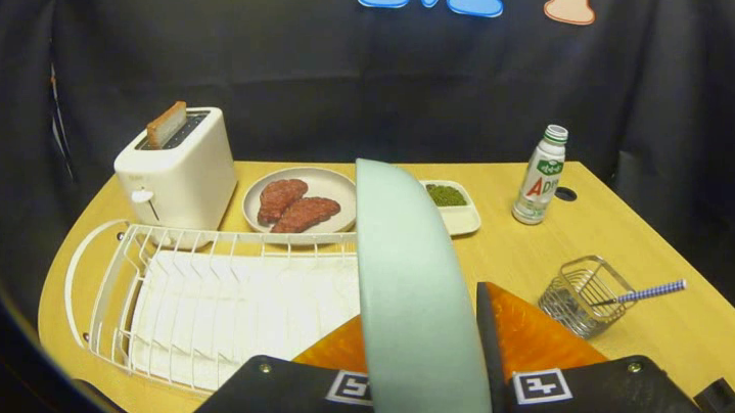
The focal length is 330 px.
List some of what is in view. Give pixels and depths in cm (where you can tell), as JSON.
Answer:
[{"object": "white bottle", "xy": [541, 176], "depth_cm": 46.1}, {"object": "white toaster", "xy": [175, 173], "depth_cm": 37.8}, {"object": "white wire dish rack", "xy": [201, 296]}, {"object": "small wire basket", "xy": [585, 296]}, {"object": "pale green plate", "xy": [416, 307], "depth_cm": 8.2}, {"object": "wooden table", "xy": [661, 327], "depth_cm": 29.7}]

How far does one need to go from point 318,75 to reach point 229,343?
0.612 m

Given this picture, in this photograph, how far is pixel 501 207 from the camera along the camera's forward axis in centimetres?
57.6

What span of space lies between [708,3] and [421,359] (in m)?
1.112

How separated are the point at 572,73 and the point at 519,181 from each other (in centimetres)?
42.4

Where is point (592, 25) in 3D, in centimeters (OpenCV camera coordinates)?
(58.1, -55.4, 61.8)

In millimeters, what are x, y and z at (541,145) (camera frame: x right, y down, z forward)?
(261, -102, 449)

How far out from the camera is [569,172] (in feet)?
2.294

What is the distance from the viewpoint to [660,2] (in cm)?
50.2

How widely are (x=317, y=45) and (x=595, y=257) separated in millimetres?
678

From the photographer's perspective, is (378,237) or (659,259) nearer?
(378,237)

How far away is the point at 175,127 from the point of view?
451 millimetres

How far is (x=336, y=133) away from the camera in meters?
0.770

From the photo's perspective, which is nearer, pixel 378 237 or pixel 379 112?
pixel 378 237

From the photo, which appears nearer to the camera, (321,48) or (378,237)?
(378,237)

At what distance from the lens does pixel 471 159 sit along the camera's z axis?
859 millimetres

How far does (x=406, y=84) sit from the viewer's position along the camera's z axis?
71.5 cm

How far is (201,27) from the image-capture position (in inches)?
22.44
